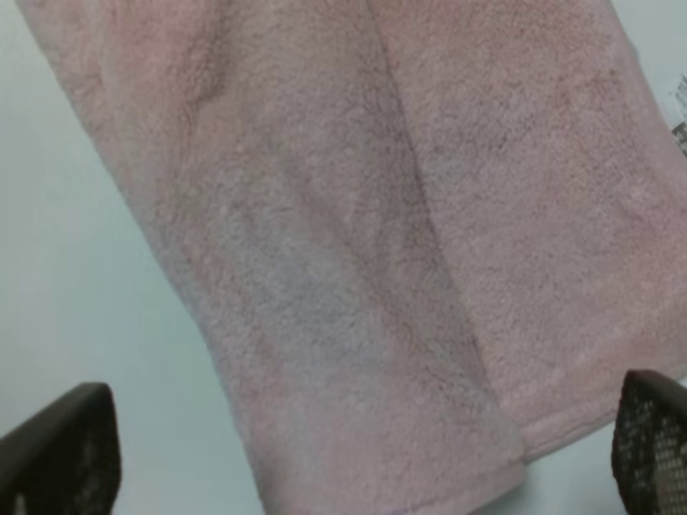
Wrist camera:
Point to the towel. 354,237
Farther one, the surface at 381,439 or the surface at 194,328? the surface at 194,328
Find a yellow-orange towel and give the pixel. not found
